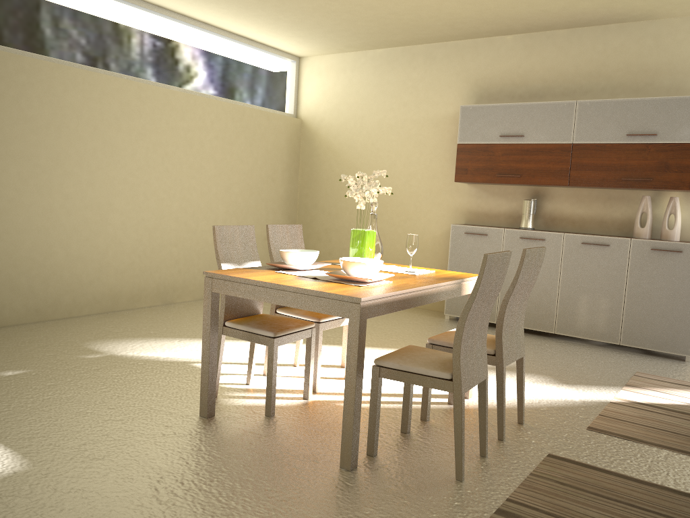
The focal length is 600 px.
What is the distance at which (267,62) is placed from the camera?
287 inches

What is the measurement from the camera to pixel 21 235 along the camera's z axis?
195 inches

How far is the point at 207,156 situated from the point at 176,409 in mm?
3776

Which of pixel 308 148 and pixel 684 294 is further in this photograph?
pixel 308 148

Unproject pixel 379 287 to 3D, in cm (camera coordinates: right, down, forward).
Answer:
(17, 14, 294)

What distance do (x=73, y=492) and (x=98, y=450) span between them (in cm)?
39

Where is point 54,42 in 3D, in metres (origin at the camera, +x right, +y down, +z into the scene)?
(-2.49, -1.85, 5.12)

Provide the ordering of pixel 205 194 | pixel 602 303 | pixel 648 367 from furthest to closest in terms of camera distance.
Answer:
pixel 205 194 > pixel 602 303 > pixel 648 367

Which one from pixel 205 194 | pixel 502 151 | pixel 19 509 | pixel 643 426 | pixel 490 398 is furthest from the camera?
pixel 205 194

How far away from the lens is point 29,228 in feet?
16.4

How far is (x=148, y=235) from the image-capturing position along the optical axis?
5.99 metres

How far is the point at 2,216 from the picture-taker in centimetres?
481

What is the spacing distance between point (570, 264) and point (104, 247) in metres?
4.38

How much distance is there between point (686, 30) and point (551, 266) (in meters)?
2.38

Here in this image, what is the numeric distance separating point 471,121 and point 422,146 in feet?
2.69

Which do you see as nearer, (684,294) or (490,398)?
(490,398)

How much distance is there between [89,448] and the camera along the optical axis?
2.76m

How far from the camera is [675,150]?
5084 mm

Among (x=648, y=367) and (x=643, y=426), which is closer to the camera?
(x=643, y=426)

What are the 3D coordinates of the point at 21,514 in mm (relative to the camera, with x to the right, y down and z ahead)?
(-1181, 933, 2179)

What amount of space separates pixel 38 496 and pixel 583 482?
230 cm

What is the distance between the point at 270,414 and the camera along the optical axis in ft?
10.8

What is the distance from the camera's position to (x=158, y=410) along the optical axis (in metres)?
3.28
